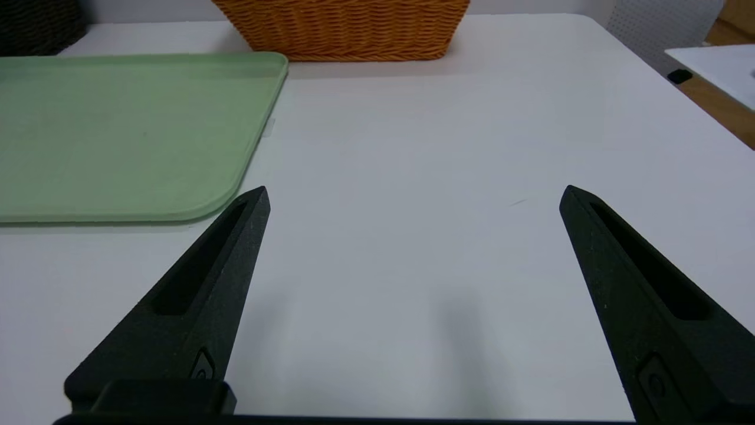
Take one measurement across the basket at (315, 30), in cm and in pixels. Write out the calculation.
Actual size ~ 23.8 cm
Edges: (238, 30), (455, 30)
Apparent size = 455 - 238 = 217 px
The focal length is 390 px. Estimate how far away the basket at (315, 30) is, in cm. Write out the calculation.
Depth = focal length * actual size / apparent size = 390 * 23.8 / 217 = 42.8 cm
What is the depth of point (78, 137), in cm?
31.9
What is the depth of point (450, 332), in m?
0.189
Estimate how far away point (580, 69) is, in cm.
43.9
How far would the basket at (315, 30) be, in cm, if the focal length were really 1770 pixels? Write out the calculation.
Depth = focal length * actual size / apparent size = 1770 * 23.8 / 217 = 194.1 cm
